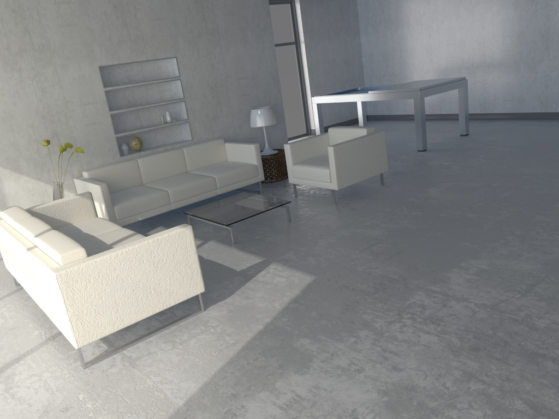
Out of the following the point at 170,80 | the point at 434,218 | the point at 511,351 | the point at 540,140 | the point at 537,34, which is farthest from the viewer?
the point at 537,34

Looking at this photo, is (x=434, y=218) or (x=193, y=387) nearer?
(x=193, y=387)

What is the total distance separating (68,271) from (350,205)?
9.58 ft

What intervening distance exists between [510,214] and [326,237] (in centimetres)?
150

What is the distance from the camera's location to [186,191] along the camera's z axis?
5.04 m

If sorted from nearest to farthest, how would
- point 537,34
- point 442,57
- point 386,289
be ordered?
point 386,289, point 537,34, point 442,57

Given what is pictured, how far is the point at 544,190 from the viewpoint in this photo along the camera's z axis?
4.38 m

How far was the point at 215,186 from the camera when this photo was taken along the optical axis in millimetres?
5261

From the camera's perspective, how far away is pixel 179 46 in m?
5.67

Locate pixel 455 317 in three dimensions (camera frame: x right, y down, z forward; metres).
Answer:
(0.94, 0.58, 2.60)

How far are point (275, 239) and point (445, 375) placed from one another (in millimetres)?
2183

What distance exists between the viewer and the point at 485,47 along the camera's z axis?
7.96 metres

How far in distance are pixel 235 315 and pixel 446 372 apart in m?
1.29

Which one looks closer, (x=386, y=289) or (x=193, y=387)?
(x=193, y=387)

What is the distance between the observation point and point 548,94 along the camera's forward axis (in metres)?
7.42

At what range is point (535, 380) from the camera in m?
2.05

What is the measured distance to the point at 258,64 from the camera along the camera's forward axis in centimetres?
640

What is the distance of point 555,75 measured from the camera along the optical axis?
7.27 metres

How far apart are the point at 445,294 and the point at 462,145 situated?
4.30 metres

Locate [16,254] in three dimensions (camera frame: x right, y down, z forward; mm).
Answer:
(-1771, 303, 3256)

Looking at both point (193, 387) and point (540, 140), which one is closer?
point (193, 387)

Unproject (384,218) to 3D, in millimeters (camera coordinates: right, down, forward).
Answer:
(922, 79, 4268)

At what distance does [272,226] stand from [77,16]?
295cm
